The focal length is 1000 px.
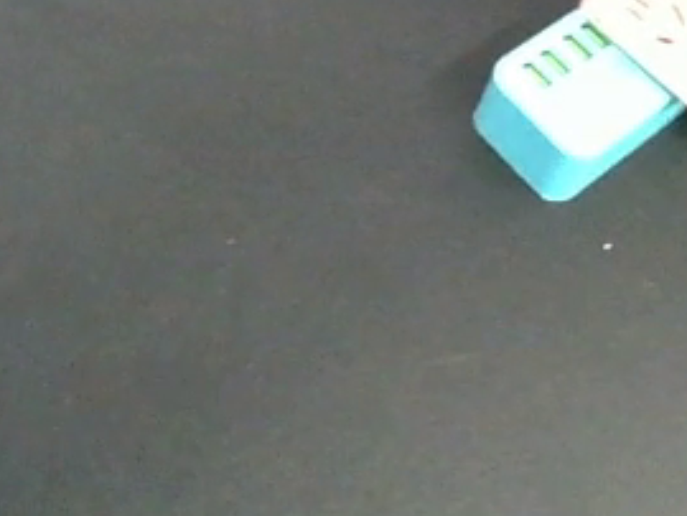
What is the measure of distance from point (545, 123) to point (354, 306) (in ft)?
0.293

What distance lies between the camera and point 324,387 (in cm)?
32.3

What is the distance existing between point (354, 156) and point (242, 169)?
40 mm

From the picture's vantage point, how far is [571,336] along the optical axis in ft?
1.112

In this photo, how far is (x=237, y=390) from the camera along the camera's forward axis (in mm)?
320

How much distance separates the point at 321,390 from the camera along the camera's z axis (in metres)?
0.322

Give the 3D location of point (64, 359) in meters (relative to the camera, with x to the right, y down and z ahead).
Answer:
(-0.086, 0.031, 0.318)

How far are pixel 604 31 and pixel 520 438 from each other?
145 mm

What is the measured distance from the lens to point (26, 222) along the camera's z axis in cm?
33.7

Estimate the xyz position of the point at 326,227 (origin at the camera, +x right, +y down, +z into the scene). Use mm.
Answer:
(-5, -11, 347)

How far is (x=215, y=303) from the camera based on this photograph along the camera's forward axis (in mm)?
331

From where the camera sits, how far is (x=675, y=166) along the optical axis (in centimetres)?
37.3

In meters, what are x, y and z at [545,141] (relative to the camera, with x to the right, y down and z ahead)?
(0.069, -0.040, 0.338)

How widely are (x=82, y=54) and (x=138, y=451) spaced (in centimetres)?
14.8

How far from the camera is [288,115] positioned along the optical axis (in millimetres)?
365

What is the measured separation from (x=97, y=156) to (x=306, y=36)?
9.1 centimetres

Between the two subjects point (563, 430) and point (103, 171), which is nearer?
point (563, 430)

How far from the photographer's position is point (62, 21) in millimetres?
373

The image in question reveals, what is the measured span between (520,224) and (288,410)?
0.349 feet
